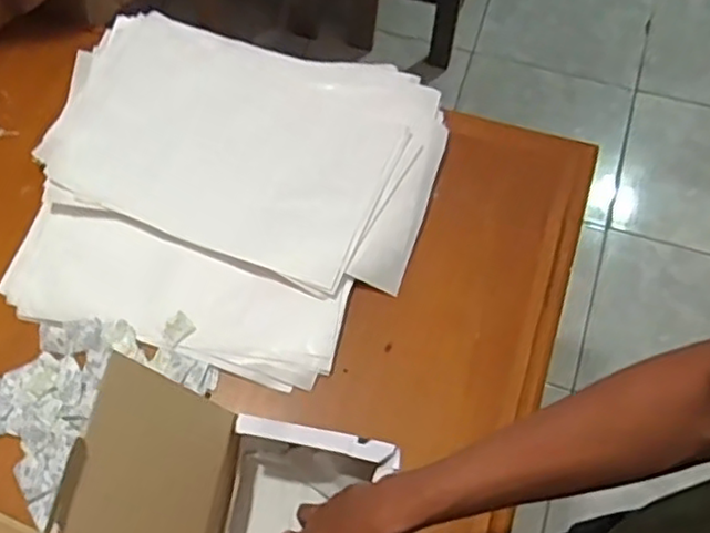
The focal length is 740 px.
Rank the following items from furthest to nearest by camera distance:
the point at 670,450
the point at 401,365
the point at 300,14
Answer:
the point at 300,14
the point at 401,365
the point at 670,450

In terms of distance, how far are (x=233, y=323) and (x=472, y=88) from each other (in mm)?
1324

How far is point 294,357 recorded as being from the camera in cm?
75.2

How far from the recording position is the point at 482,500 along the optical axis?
1.660ft

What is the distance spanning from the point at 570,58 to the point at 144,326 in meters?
1.54

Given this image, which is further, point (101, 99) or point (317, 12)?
point (317, 12)

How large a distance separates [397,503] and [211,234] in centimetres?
38.8

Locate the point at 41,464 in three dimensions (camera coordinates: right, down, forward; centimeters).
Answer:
(-31.3, 19.7, 69.6)

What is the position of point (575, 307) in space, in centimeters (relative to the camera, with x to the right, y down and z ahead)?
(45.6, 9.3, 160.3)

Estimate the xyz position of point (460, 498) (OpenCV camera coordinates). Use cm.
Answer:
(7.2, 16.1, 50.7)

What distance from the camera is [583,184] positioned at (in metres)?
0.89

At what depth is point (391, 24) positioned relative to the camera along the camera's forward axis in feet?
6.22

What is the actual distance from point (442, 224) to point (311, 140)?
175mm

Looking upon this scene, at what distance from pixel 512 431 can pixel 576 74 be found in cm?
163.7

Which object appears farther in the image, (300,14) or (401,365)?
(300,14)

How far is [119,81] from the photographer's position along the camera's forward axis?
2.945ft

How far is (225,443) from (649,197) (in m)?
1.43

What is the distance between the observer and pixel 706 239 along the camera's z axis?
175.9 cm

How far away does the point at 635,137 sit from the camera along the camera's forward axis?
188.6 cm

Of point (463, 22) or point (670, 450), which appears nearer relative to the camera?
point (670, 450)

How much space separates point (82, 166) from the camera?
82.0cm

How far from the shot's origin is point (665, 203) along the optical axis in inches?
70.39

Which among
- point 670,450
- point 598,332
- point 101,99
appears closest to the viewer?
point 670,450
